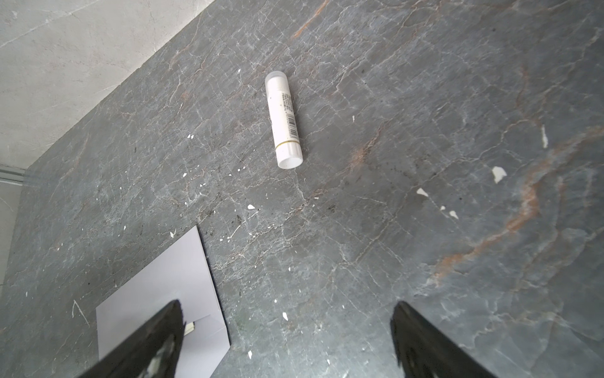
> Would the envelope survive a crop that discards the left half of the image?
No
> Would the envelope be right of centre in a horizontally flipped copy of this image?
Yes
